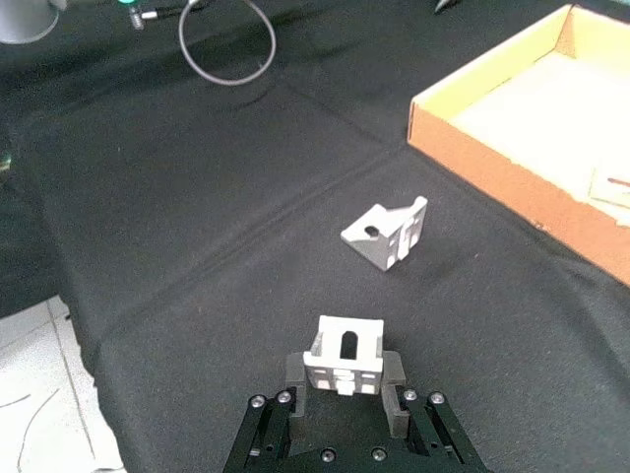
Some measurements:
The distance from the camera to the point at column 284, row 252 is 10.3 inches.
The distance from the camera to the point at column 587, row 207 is 8.6 inches.
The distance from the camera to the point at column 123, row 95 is 15.3 inches.
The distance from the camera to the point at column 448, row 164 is 11.4 inches.
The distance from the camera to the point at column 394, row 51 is 15.6 inches.
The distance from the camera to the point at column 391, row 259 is 9.4 inches.
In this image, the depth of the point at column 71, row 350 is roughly 39.6 inches.
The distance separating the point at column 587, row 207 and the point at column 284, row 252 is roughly 7.2 inches.
